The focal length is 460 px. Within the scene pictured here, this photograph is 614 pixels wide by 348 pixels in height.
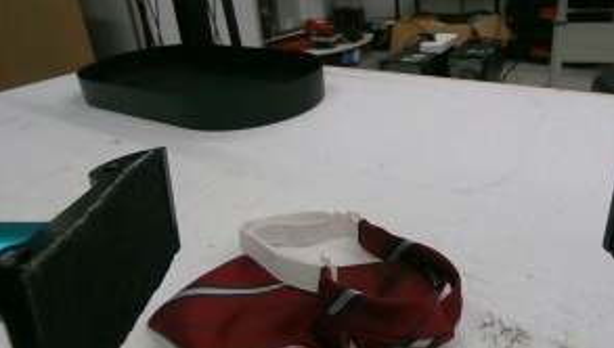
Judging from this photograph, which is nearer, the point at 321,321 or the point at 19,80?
the point at 321,321

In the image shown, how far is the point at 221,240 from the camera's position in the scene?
24.4 cm

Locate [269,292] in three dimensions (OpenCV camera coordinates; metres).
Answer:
(-0.015, 0.048, 0.189)

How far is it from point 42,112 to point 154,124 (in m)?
0.155

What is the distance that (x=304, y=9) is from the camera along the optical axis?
3.164 meters

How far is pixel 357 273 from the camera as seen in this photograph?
0.196 m

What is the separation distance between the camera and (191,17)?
1.462 metres

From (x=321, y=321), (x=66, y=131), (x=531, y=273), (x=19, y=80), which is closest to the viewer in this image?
(x=321, y=321)

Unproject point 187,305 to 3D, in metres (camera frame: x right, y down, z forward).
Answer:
(-0.047, 0.051, 0.186)

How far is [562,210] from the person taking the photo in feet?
0.754

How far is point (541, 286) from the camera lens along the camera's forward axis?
0.609ft

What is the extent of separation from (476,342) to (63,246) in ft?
0.490

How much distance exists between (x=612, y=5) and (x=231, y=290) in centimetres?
260.2

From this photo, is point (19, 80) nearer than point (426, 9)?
Yes

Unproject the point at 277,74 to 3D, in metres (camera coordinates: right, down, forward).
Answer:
(-0.032, -0.111, 0.503)

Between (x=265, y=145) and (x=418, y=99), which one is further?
(x=418, y=99)

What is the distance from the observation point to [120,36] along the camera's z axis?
7.649 ft

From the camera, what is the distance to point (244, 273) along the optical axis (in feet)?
0.673

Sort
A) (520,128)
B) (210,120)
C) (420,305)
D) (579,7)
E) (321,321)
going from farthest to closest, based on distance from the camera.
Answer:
(579,7) > (210,120) > (520,128) > (321,321) > (420,305)

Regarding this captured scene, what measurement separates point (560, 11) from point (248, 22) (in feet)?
5.500

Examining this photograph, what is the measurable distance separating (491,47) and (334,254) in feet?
5.945

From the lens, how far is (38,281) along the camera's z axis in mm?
59

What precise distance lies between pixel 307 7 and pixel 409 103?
9.857 ft
